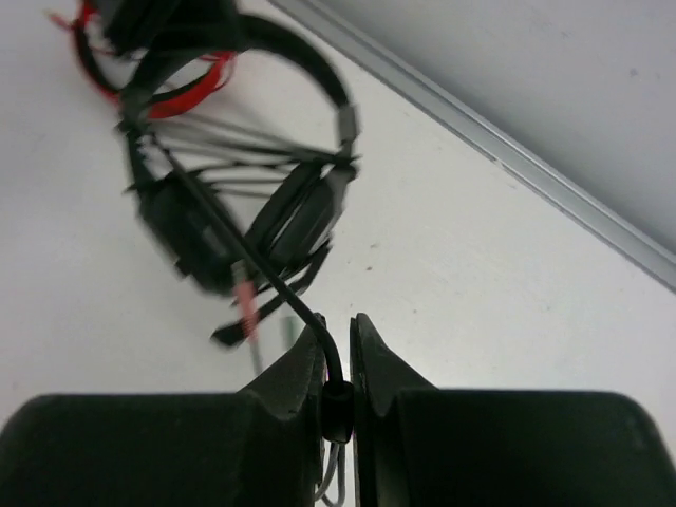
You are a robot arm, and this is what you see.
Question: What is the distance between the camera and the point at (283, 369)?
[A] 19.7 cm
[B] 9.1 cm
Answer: [B]

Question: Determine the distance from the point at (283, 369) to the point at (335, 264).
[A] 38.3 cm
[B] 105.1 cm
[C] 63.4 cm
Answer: [A]

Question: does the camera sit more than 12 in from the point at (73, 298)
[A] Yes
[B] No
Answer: [A]

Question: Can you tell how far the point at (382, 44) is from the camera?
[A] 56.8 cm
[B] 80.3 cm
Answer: [A]

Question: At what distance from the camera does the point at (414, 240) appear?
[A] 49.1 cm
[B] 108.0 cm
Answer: [A]

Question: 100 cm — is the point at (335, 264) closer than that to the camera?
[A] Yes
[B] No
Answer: [A]

